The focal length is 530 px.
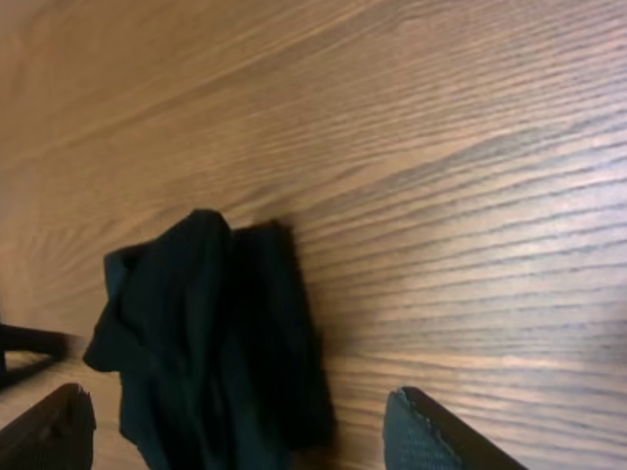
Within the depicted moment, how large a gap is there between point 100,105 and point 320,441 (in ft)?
1.209

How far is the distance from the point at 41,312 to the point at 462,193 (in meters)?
0.466

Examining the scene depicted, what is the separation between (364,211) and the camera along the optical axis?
0.351 meters

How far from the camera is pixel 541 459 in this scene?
0.982 ft

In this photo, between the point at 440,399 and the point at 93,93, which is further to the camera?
the point at 93,93

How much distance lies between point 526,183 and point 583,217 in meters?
0.032

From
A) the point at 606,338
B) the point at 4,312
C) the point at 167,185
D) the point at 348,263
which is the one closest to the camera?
the point at 606,338

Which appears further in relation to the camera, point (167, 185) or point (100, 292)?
point (100, 292)

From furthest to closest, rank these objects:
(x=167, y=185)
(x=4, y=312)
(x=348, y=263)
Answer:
(x=4, y=312), (x=167, y=185), (x=348, y=263)

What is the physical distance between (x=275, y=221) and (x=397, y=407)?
11.84 inches

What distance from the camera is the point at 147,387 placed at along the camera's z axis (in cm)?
31.7

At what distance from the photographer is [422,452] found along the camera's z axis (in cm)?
8.0

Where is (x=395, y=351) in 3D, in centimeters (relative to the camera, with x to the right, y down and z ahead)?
(4.9, 7.2, 34.0)

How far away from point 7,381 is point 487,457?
236 millimetres

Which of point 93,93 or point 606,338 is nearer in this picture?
point 606,338

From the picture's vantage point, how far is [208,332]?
0.307 m

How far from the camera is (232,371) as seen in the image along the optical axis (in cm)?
32.8

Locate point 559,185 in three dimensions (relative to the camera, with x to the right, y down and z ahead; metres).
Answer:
(0.125, -0.026, 0.293)

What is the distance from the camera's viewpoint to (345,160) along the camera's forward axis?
1.172ft

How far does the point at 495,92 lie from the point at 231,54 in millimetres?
203

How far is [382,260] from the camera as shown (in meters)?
0.344

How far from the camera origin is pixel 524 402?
303 mm

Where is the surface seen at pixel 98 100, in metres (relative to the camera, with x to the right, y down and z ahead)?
(-0.213, -0.134, 0.498)
